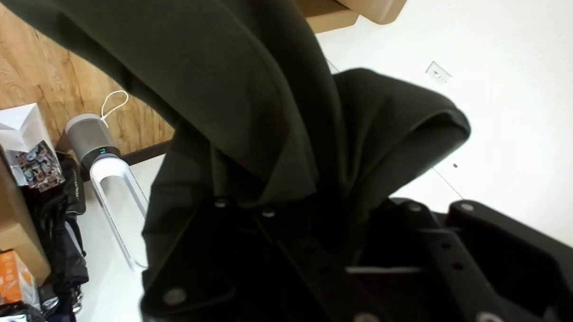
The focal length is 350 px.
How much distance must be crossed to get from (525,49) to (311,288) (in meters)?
1.587

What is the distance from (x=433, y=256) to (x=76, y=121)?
2.332m

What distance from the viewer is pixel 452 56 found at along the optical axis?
5.012 feet

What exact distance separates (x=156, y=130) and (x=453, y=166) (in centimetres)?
198.7

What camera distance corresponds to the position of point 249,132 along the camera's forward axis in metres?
0.151

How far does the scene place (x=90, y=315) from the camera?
1940mm

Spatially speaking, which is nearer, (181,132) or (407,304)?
(407,304)

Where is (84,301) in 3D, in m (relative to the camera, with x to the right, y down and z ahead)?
(-1.148, 0.800, 1.966)

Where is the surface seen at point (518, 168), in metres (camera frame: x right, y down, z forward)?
(0.989, 0.032, 1.494)

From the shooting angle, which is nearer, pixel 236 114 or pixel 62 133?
pixel 236 114

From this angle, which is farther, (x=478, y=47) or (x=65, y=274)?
(x=65, y=274)

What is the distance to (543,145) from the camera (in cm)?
138.9

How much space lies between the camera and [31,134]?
1763 millimetres

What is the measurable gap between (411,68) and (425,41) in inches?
5.65

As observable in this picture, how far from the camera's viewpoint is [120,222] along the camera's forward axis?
180.4cm

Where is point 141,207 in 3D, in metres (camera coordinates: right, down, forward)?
(-0.807, 0.258, 1.923)

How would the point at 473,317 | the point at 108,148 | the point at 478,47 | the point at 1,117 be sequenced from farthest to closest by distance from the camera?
the point at 108,148, the point at 1,117, the point at 478,47, the point at 473,317

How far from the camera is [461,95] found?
1560 millimetres

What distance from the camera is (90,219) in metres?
2.217

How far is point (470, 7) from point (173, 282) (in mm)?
1652

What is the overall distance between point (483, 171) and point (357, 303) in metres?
1.786

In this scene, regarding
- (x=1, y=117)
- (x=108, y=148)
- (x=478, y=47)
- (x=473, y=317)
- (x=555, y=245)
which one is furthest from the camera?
(x=108, y=148)

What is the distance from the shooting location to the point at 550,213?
4.808 feet
